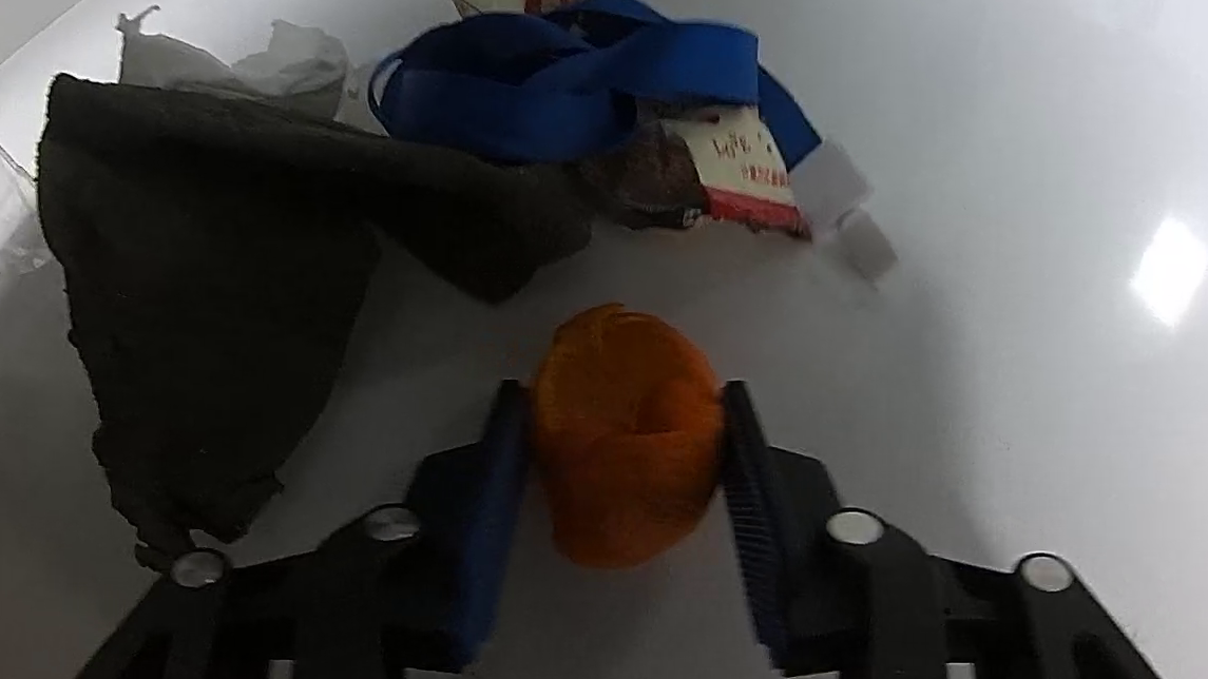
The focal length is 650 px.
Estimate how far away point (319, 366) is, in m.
0.122
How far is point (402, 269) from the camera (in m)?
0.157
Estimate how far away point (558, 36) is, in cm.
14.6
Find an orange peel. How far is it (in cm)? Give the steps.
Location: (624, 446)
Edges: (532, 440), (721, 431)
Apparent size = √((721 - 532)² + (440 - 431)²) = 189 px
True size ≈ 3.2 cm
Distance = focal length · true size / apparent size = 650 · 3.2 / 189 = 11.0 cm
